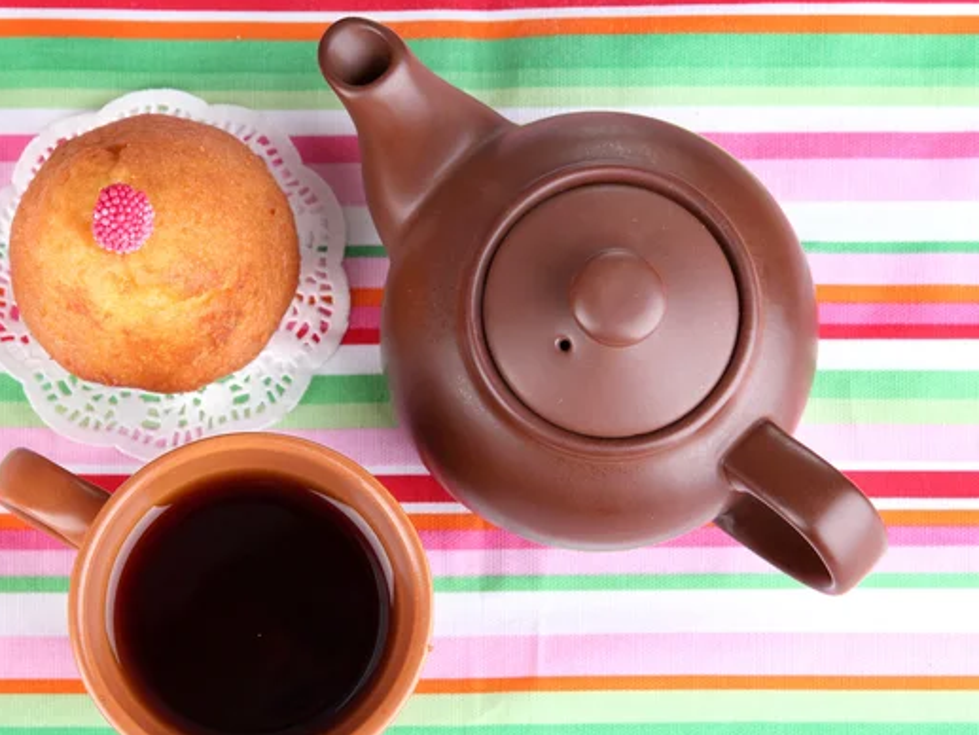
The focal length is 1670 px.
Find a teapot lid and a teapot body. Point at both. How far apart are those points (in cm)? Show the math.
Teapot lid: pixel (610, 309), depth: about 36.6 cm
Teapot body: pixel (517, 436), depth: about 39.6 cm
Difference across the image: about 3.4 cm
Depth difference = 39.6 - 36.6 = 3.0 cm
Straight-line distance = sqrt(difference across the image^2 + depth difference^2) = sqrt(3.4^2 + 3.0^2) = 4.5 cm
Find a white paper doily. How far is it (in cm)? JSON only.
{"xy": [213, 400], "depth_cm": 48.2}
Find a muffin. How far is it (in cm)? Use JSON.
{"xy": [154, 254], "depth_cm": 42.3}
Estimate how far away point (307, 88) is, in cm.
49.9
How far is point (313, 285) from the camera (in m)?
0.488
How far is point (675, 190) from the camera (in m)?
0.390
